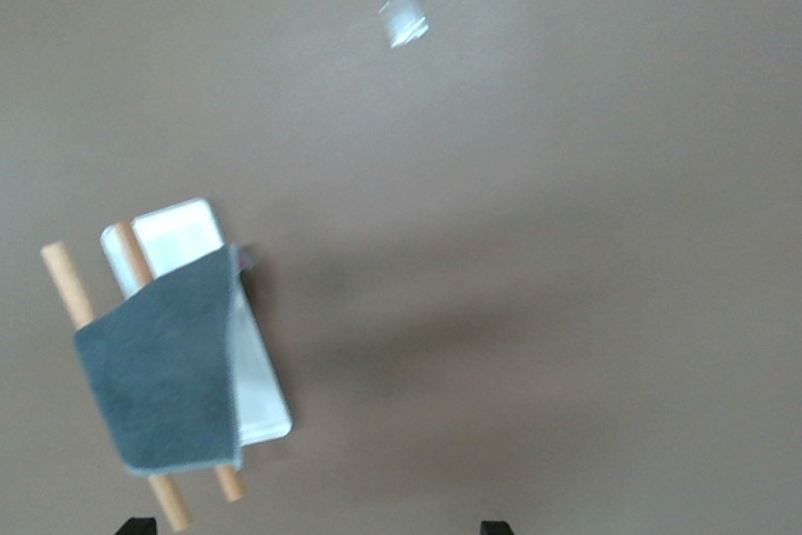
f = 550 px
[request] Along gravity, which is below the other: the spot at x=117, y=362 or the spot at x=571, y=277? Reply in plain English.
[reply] Of the spot at x=117, y=362 and the spot at x=571, y=277, the spot at x=571, y=277 is lower.
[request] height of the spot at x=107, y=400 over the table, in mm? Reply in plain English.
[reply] Relative to the table, the height of the spot at x=107, y=400 is 140 mm.
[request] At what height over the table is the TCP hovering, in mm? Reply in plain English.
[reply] To bring its tips level with the table, the hand must descend 344 mm.
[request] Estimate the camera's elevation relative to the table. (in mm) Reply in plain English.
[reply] The camera is 477 mm above the table.
